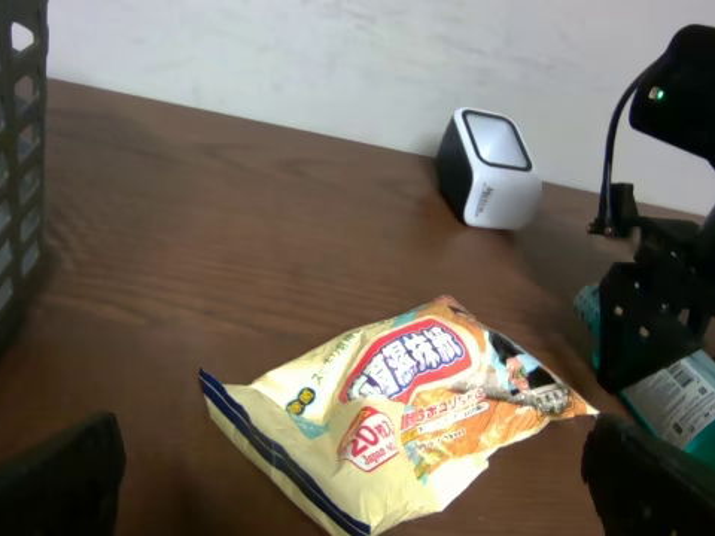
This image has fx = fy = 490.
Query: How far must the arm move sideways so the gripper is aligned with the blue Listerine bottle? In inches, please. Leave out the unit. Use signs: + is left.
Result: -8.6
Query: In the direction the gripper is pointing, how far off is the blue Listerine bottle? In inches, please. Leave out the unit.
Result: 6.7
